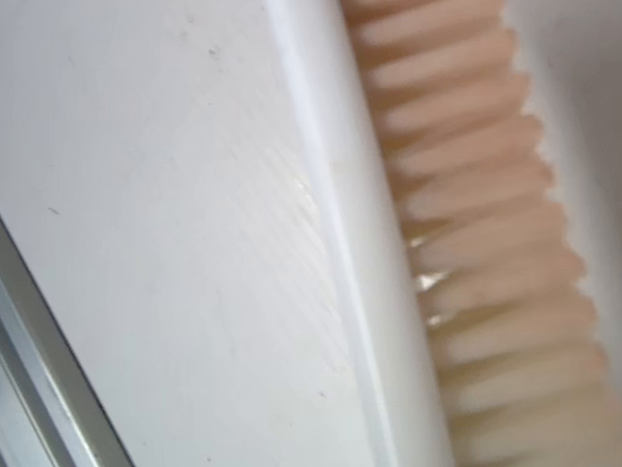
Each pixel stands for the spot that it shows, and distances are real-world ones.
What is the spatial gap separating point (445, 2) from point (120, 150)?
0.151m

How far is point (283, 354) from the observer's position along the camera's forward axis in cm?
17.9

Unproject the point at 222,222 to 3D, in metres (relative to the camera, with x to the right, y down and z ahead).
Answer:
(-0.025, -0.003, 0.187)

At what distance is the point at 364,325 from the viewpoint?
0.070 metres

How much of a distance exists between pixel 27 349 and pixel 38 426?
0.087ft

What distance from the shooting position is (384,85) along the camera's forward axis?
0.078 m

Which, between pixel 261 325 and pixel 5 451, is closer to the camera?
pixel 261 325

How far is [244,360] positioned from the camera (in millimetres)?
186

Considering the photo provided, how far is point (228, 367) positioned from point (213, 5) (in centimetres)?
10.6

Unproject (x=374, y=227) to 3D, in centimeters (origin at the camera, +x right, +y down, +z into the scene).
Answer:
(0.9, -0.1, 7.1)

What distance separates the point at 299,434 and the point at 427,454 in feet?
0.382

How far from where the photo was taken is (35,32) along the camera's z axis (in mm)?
222

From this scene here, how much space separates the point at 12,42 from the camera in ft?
0.749

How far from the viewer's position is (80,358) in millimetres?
221

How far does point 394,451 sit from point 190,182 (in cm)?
13.9

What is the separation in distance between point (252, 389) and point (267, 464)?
22mm

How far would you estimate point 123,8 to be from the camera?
0.662 ft

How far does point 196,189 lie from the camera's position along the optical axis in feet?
0.627

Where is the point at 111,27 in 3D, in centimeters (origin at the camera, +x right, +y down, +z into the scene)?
(-6.4, -6.5, 20.5)
